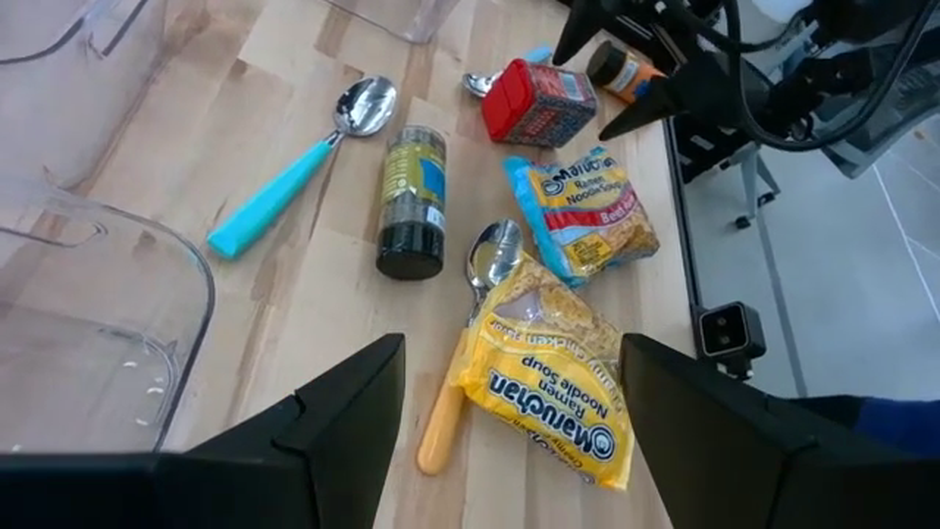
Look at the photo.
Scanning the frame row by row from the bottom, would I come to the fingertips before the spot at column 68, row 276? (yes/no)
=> Yes.
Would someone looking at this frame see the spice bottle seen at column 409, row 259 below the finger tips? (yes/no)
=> No.
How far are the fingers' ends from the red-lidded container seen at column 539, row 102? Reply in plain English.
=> Measured from the fingertips, the red-lidded container seen at column 539, row 102 is 33.1 cm away.
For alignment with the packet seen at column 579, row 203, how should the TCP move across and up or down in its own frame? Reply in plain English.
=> To line the gripper up with the packet seen at column 579, row 203 in its own frame, it should move 7.7 cm right and 2.9 cm down.
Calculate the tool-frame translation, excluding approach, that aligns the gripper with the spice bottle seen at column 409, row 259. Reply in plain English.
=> To center the spice bottle seen at column 409, row 259 on the tool axis, the gripper moves 5.2 cm left and 4.2 cm down.
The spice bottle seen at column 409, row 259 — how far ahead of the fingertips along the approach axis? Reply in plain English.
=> Counting only the direction the gripper points, the spice bottle seen at column 409, row 259 is ahead of the jaw tips by 18.8 cm.
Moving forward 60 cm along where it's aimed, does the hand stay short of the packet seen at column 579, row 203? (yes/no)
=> No.
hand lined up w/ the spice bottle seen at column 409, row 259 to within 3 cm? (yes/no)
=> No.
